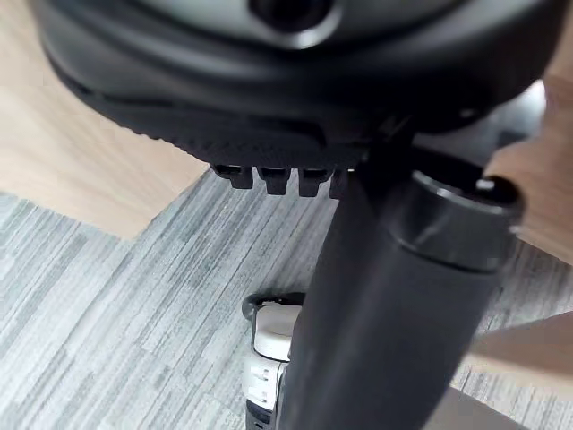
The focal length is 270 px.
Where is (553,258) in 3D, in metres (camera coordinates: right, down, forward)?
(0.554, 0.063, 0.574)

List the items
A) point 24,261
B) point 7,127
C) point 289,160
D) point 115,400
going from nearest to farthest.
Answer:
point 289,160
point 7,127
point 115,400
point 24,261

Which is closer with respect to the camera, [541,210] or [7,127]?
[7,127]

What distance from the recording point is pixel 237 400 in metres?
0.531

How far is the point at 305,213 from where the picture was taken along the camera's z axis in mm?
620

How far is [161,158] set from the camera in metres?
0.472

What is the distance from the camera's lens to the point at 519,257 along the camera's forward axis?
1.899 feet

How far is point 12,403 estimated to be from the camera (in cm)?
54.0

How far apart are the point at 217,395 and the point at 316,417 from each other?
576 mm

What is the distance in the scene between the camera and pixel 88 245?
0.618m

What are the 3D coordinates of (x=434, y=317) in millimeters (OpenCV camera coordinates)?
(23, 15, 45)

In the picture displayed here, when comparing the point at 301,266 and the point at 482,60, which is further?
the point at 301,266

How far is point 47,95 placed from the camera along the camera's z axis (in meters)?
0.283

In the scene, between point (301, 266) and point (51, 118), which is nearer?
point (51, 118)

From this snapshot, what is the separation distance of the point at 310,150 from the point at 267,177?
0.231ft

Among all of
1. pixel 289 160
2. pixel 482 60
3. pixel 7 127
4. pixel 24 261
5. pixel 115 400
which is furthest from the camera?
pixel 24 261

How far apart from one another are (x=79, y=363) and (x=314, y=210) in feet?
1.970

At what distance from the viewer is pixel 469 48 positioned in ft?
0.128

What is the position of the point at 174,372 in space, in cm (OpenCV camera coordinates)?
(-25.5, 29.3, 54.7)

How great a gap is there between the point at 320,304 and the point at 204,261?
0.584 m

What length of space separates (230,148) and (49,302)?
775mm

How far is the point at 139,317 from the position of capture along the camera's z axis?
576mm

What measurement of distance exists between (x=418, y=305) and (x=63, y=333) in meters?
0.778
